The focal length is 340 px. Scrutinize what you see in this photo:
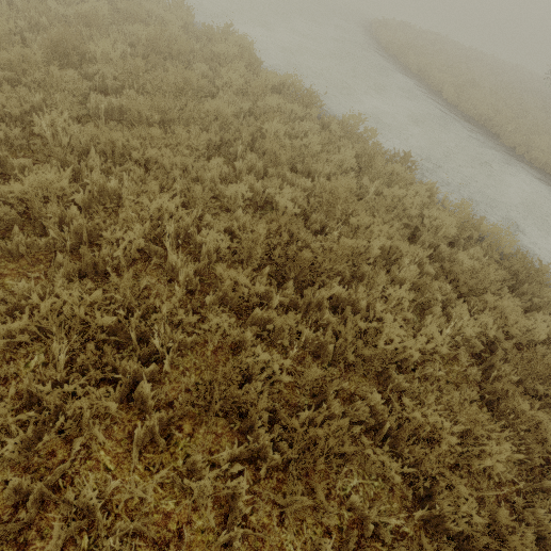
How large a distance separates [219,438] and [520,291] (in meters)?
5.38

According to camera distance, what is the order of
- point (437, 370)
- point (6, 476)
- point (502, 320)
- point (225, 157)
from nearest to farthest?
point (6, 476)
point (437, 370)
point (502, 320)
point (225, 157)

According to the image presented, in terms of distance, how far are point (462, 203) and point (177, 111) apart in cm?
548

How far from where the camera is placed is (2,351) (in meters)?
2.94

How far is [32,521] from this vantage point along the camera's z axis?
7.75ft

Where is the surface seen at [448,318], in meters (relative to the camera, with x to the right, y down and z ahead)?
(2.43, 0.58, 4.74)

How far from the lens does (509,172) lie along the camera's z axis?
1054cm

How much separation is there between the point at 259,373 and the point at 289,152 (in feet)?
12.1

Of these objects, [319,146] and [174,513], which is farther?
[319,146]

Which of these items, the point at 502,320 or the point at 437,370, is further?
the point at 502,320

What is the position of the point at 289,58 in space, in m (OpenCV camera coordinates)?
(0.48, -7.47, 11.15)

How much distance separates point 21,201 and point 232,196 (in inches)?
93.7

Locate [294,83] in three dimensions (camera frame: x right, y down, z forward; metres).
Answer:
(0.46, -4.55, 7.73)

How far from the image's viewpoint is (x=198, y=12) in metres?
11.0

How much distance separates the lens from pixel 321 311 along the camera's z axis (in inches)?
161

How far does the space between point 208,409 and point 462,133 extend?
41.9ft

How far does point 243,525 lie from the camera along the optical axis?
271 centimetres

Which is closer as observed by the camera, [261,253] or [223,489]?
[223,489]

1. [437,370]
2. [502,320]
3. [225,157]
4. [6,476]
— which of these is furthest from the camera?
[225,157]

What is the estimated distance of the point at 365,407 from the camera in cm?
336

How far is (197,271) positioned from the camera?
3858mm
